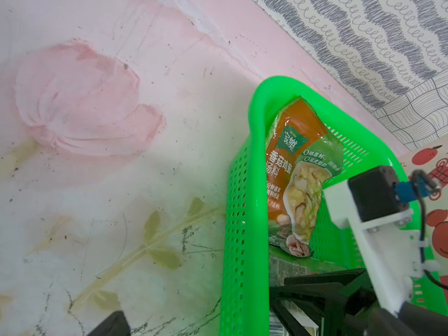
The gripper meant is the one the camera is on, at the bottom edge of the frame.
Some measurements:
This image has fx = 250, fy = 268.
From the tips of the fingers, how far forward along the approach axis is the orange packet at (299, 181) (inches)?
That'd be 7.8 inches.
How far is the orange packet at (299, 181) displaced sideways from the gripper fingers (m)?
Should be 0.058 metres right.
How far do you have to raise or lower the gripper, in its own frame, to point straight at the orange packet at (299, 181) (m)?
Move the gripper 0.043 metres down.
